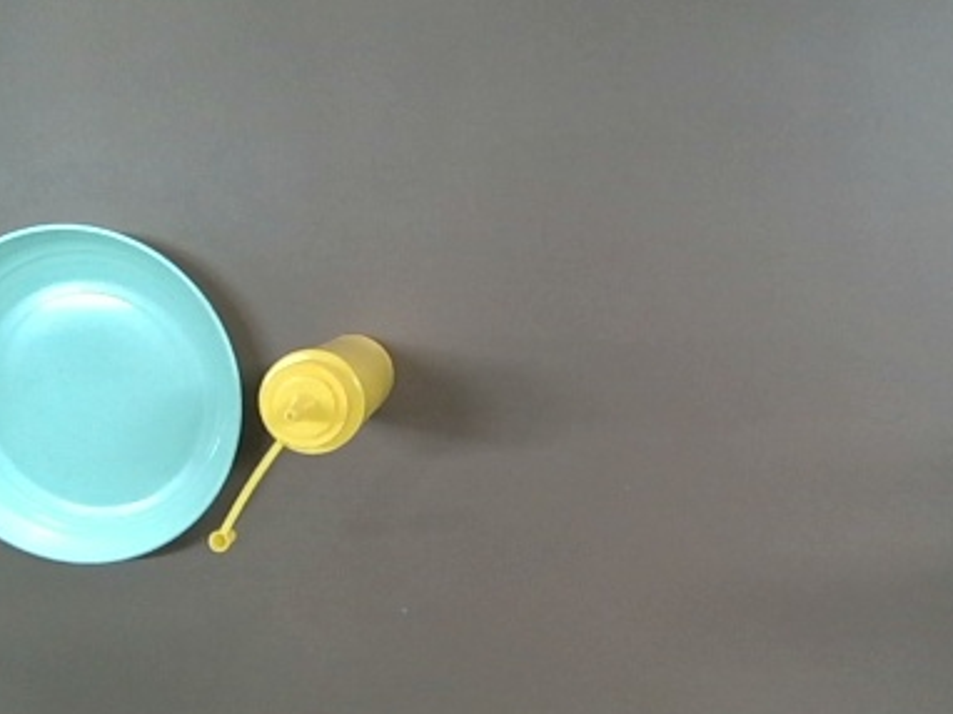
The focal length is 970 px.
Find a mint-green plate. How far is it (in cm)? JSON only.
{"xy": [73, 365], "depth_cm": 57.6}
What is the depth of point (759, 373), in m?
0.56
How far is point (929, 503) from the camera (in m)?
0.57
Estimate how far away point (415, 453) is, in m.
0.58
